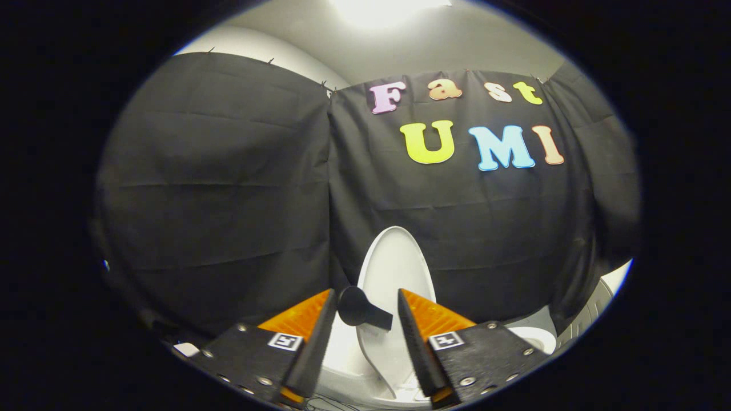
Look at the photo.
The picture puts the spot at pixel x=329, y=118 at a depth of 1.179 meters.
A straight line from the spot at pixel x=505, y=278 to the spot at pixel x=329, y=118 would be 1.661 meters long.
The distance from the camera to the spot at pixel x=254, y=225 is 0.693 meters.
